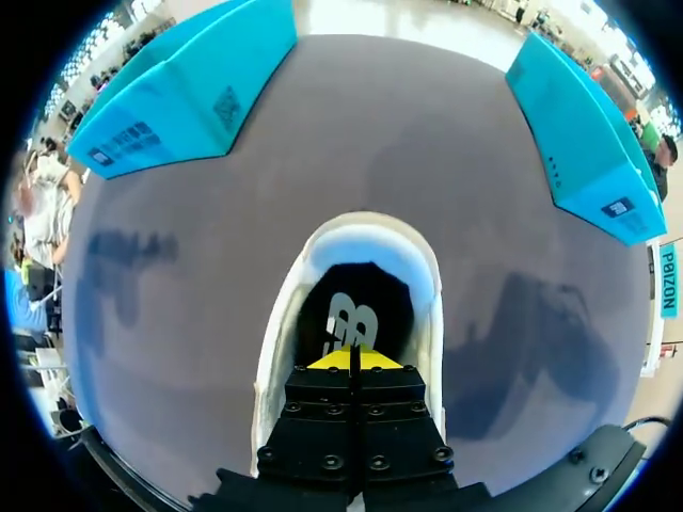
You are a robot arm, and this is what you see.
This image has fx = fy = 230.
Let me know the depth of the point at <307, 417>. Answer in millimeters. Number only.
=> 61
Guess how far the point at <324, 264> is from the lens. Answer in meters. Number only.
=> 0.084
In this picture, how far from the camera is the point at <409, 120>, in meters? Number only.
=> 0.214
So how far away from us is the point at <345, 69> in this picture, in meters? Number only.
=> 0.231
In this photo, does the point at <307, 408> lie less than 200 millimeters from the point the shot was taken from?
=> Yes
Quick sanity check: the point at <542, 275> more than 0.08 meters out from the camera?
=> Yes
